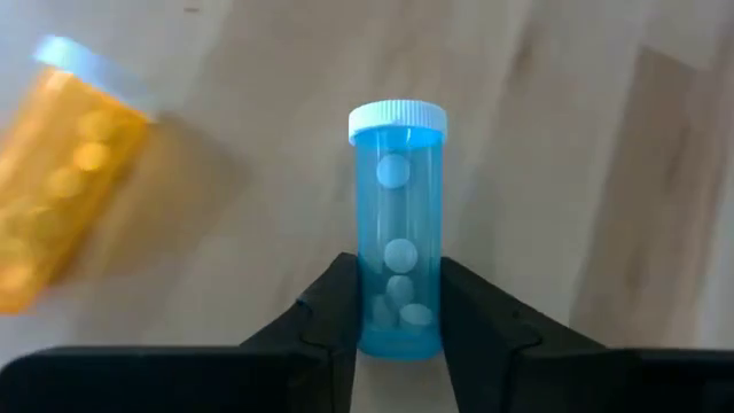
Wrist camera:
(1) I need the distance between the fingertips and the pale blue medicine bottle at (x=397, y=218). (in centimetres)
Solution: 2.7
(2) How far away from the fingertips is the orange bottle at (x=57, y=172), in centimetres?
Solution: 9.4
